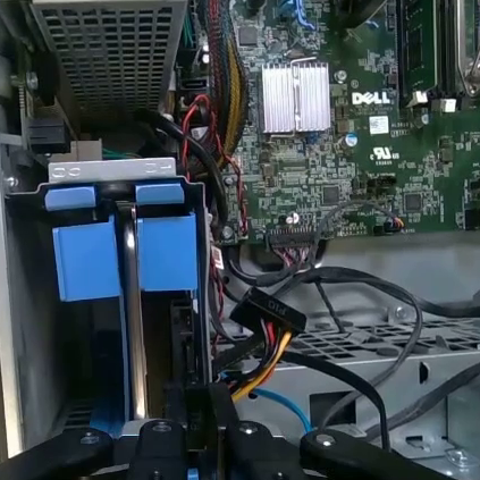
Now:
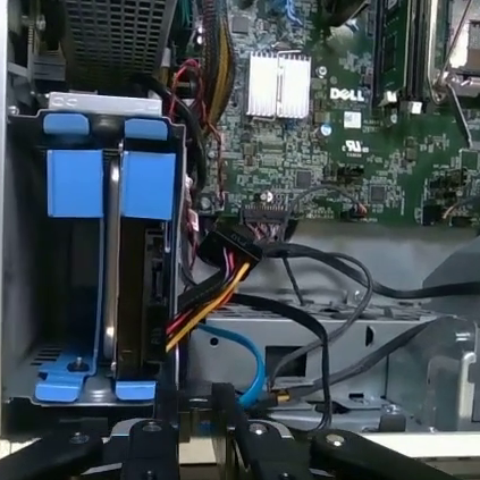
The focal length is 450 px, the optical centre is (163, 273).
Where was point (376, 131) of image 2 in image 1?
[406, 133]
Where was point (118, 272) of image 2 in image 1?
[144, 351]
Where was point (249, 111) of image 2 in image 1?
[266, 129]
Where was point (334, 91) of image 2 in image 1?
[356, 96]
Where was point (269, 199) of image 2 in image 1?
[295, 220]
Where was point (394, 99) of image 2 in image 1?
[424, 99]
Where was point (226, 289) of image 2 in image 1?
[268, 366]
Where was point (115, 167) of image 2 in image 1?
[129, 231]
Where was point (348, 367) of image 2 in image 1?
[403, 411]
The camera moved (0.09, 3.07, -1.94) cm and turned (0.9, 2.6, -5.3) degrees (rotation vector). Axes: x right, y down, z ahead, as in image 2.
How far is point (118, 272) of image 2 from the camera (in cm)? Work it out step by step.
In image 1: (144, 351)
Lens distortion: small
With the camera's turn undone = (144, 351) rotated by (-0.9, -2.6, 5.3) degrees = (116, 356)
Disparity in y = 356 - 272 = 84 px
Pixels from centre = 356 - 273 = 83 px
Depth = (focal length * move down - pixels from centre * move ahead) / disparity = (450 * 3.07 - 83 * (-1.94)) / 84 = (1381.5 - (-161.02)) / 84 = 1542.52 / 84 = 18.4 cm
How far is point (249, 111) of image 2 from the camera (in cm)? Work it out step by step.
In image 1: (266, 129)
Lens distortion: small
With the camera's turn undone = (266, 129) rotated by (-0.9, -2.6, 5.3) degrees = (257, 147)
Disparity in y = 147 - 111 = 36 px
Pixels from centre = 147 - 273 = -126 px
Depth = (focal length * move down - pixels from centre * move ahead) / disparity = (450 * 3.07 - (-126) * (-1.94)) / 36 = (1381.5 - 244.44) / 36 = 1137.06 / 36 = 31.6 cm
